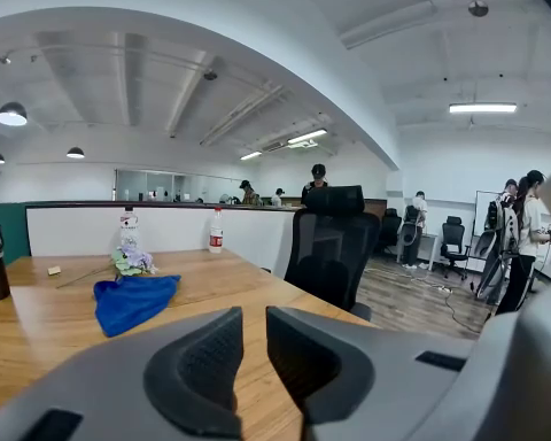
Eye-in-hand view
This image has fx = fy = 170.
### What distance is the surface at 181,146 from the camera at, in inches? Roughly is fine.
187 in

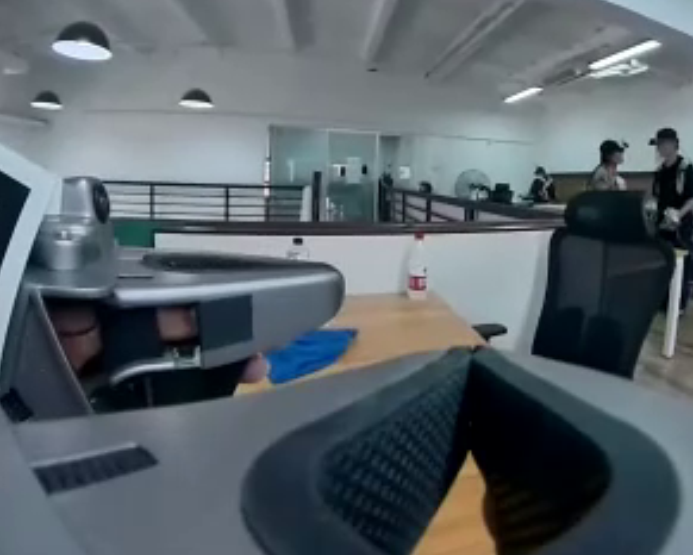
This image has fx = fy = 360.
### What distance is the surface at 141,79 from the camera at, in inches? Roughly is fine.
203 in

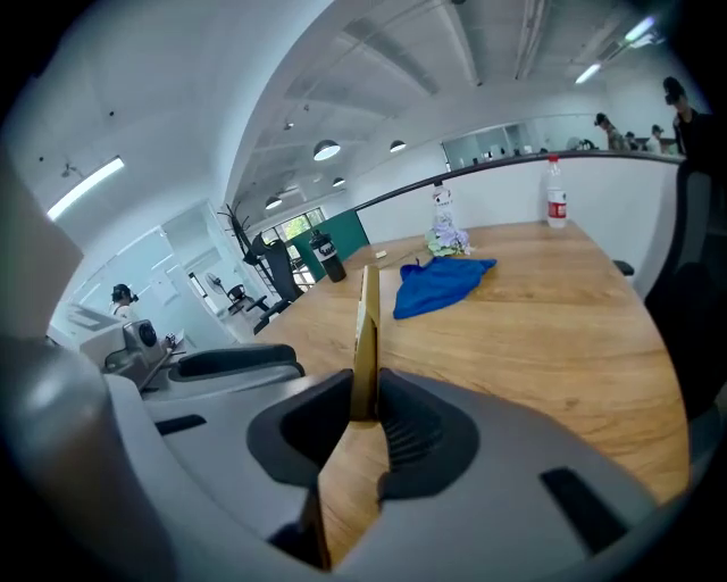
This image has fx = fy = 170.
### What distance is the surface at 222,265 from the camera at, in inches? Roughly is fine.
151 in

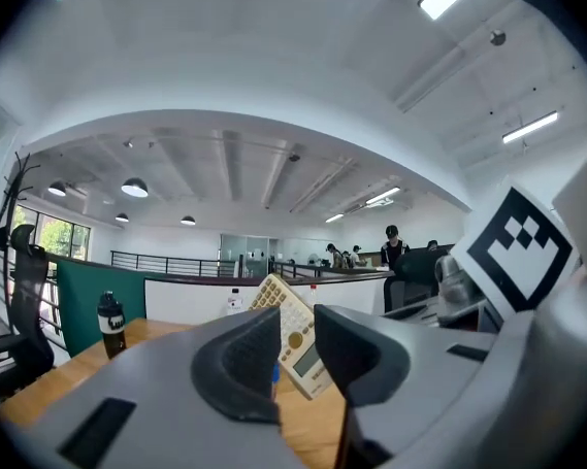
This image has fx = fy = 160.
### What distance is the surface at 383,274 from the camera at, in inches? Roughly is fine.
41 in

